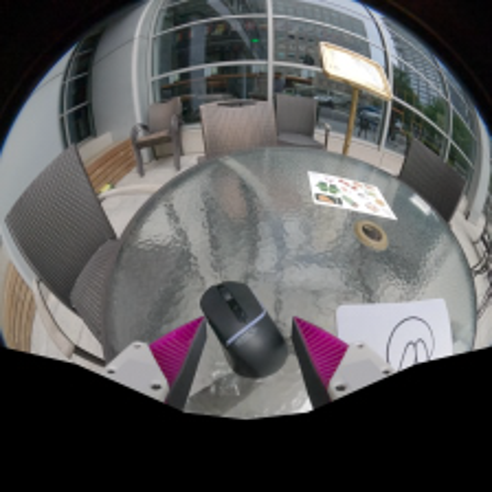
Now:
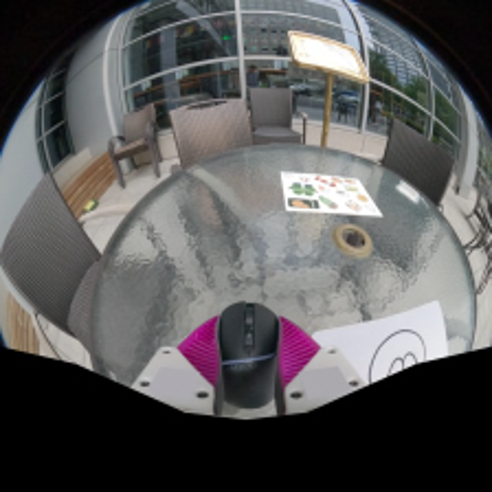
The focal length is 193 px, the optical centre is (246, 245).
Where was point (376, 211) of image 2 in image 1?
[391, 215]
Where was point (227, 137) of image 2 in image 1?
[253, 137]
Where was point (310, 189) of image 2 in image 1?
[335, 189]
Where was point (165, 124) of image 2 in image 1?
[190, 119]
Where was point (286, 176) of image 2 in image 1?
[313, 175]
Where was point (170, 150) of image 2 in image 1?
[192, 145]
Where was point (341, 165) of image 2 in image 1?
[362, 173]
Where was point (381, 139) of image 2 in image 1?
[398, 157]
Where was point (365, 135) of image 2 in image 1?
[384, 152]
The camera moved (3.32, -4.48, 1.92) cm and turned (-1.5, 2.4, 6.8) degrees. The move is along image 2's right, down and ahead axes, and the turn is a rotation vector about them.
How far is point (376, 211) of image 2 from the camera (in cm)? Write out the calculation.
Match in image 1: (391, 215)
Lens distortion: too large to triangulate
Estimated depth ≈ 34.3 cm
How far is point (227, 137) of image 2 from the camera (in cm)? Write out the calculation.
Match in image 1: (253, 137)
Lens distortion: too large to triangulate
Estimated depth ≈ 106.8 cm
